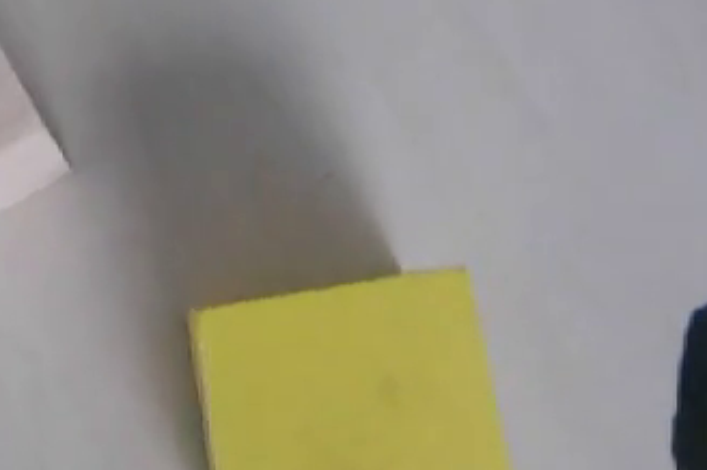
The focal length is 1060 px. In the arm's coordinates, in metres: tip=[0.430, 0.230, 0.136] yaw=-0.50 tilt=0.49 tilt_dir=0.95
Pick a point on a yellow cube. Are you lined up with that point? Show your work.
Yellow cube: pixel (358, 460)
Where the gripper would land: (240, 315)
Error right in the image ≈ 0.024 m
Error up in the image ≈ -0.028 m
Image right, in the arm's axes = (cos(yaw), sin(yaw)) = (cos(-0.50), sin(-0.50)) = (0.878, -0.479)
Image up, in the arm's axes = (-sin(yaw), cos(yaw)) = (0.479, 0.878)
Move = error right × image right + error up × image up = 0.024 × (0.878, -0.479) + (-0.028) × (0.479, 0.878) = (0.008, -0.036) m
Target = tip + move = (0.430, 0.230) + (0.008, -0.036) = (0.438, 0.194) m
Distance to move = √(0.008² + (-0.036)²) = 0.037 m
Lined up (within 0.02 m)? 0.037 ≥ 0.02, so no
